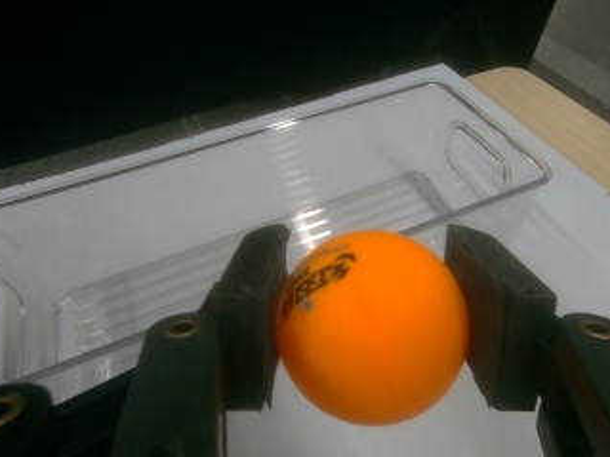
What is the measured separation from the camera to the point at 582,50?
168.3cm

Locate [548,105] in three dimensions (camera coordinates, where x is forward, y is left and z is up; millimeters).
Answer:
(374, -228, 116)

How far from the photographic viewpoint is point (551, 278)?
23.4 centimetres

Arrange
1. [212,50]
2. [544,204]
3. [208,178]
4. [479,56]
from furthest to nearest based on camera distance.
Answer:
1. [479,56]
2. [212,50]
3. [544,204]
4. [208,178]

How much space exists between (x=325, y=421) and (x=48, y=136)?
1.192 m

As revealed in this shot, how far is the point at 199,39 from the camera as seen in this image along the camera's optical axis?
104.6 centimetres

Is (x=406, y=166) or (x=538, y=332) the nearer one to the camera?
(x=538, y=332)

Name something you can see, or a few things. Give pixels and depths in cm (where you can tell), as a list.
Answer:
- bin (212,210): 25.4 cm
- ball (372,324)

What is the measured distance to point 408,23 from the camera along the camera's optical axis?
3.988 feet

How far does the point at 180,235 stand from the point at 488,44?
129.1 cm

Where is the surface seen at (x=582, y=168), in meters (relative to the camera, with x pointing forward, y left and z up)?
(0.315, -0.221, 0.048)

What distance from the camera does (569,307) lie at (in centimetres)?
22.2

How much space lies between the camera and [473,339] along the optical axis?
0.261 ft

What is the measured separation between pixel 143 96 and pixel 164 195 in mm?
1009

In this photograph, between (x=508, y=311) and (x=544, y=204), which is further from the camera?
(x=544, y=204)

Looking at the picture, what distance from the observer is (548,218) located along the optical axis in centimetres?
26.4

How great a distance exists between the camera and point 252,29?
3.529ft

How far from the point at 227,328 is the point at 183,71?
3.796ft
